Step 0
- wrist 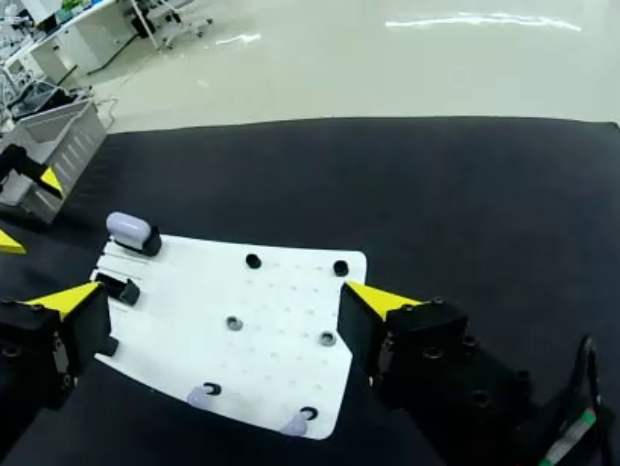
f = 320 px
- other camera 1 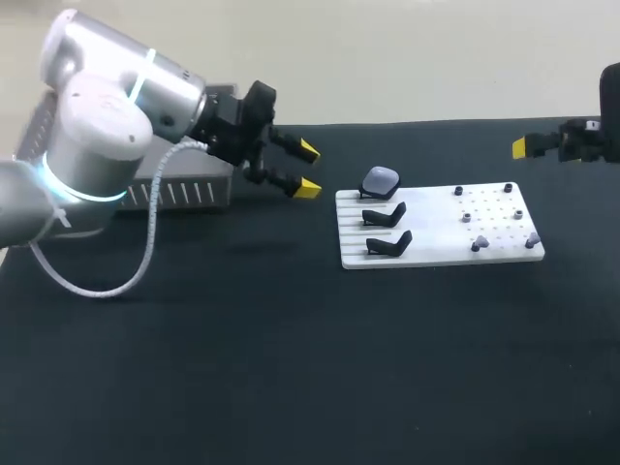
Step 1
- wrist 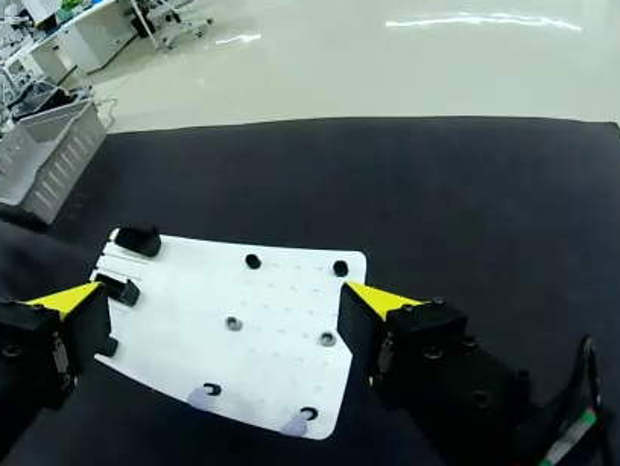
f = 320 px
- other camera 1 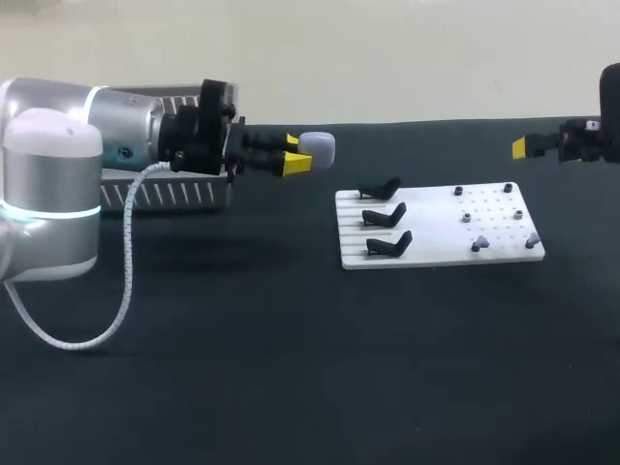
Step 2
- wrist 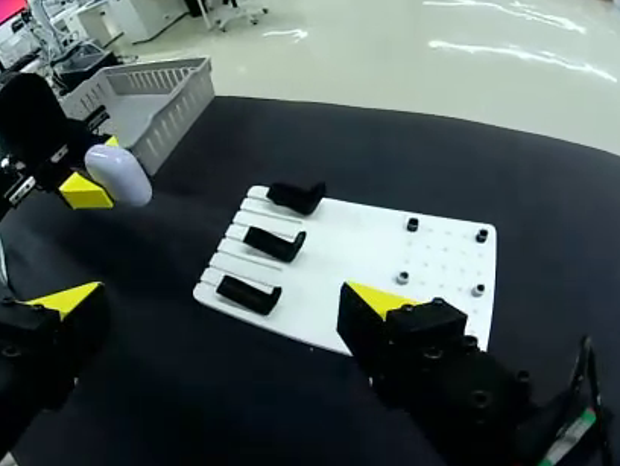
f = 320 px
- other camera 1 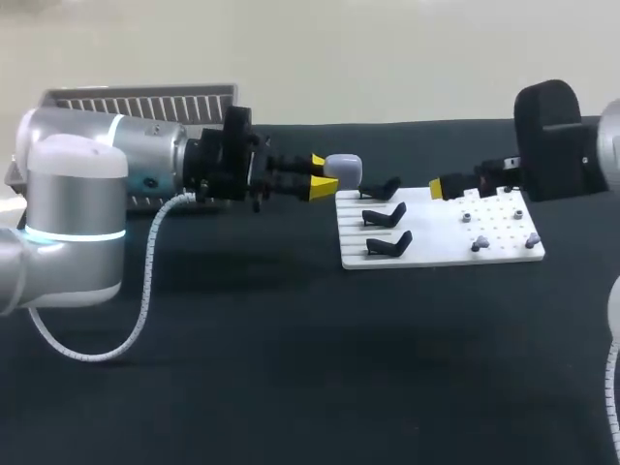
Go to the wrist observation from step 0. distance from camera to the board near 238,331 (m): 0.26
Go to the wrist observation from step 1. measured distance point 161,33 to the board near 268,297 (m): 3.75
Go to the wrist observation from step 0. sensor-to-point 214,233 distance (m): 0.33
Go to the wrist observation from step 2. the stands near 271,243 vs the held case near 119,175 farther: stands
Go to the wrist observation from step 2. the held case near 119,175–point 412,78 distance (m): 1.98
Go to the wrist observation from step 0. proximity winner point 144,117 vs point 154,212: point 154,212
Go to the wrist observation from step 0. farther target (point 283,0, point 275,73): point 283,0
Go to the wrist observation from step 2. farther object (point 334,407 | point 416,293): point 416,293
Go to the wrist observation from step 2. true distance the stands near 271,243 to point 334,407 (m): 0.17
